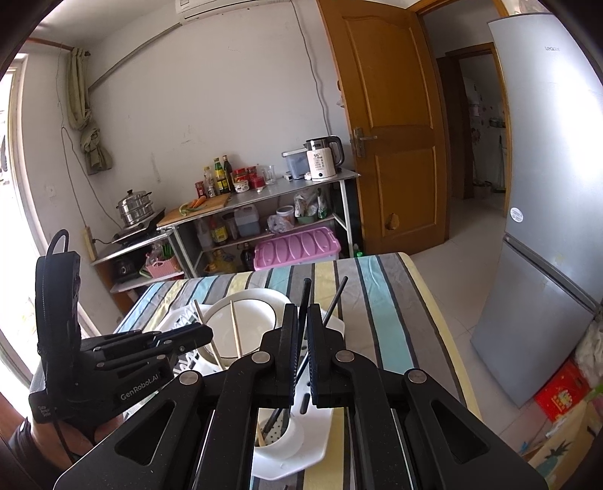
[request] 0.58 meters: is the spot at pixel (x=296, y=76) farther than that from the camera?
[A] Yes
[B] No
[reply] [A]
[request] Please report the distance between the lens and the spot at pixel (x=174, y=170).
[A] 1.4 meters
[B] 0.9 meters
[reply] [A]
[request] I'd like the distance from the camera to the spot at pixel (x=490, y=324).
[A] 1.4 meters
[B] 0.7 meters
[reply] [B]
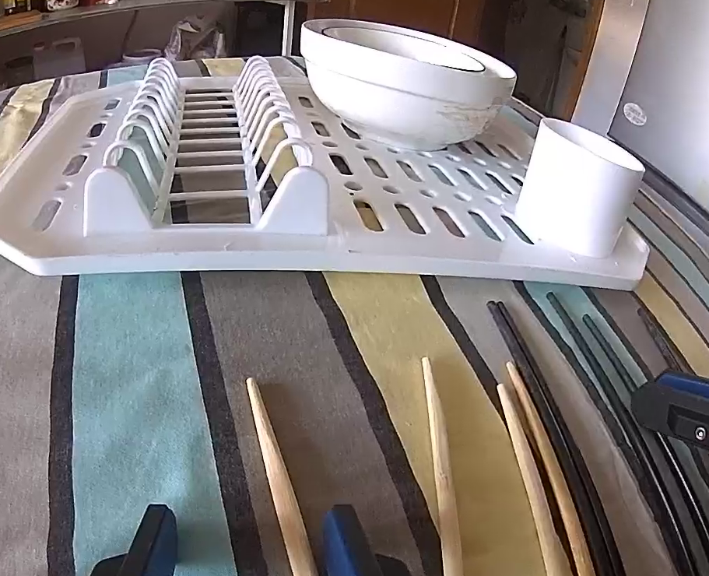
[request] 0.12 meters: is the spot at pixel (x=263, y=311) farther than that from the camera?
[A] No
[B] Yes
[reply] [B]
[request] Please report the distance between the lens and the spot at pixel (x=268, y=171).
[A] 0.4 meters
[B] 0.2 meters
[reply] [B]
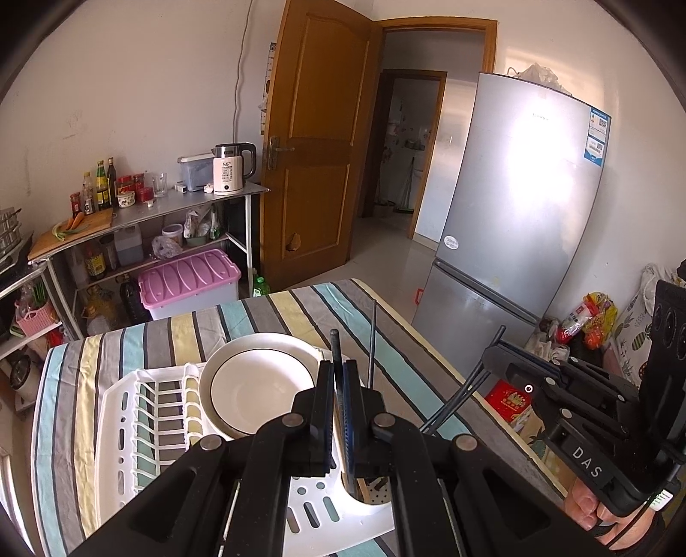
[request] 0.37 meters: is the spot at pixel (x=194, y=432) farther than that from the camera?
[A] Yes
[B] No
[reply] [B]
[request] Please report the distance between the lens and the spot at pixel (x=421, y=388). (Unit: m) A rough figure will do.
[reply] 0.4 meters.
